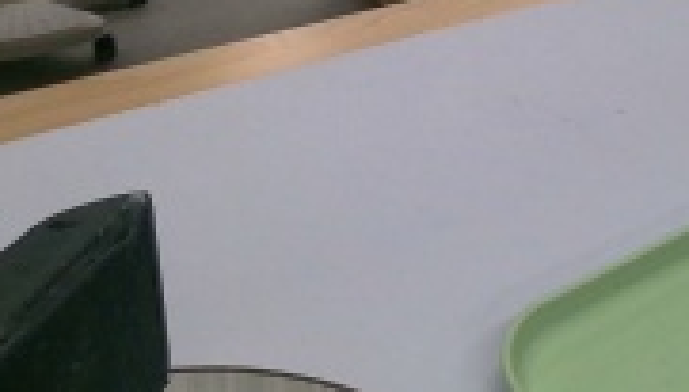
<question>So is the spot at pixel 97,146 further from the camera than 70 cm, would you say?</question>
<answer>No</answer>
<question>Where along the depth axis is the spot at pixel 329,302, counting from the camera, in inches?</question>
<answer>11.3 in</answer>
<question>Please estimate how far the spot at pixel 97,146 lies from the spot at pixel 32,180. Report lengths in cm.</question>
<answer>3.3 cm</answer>
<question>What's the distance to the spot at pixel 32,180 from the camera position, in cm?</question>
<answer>36.0 cm</answer>
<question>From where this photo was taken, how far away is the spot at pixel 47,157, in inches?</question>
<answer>14.8 in</answer>
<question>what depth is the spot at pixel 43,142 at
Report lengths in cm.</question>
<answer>38.6 cm</answer>
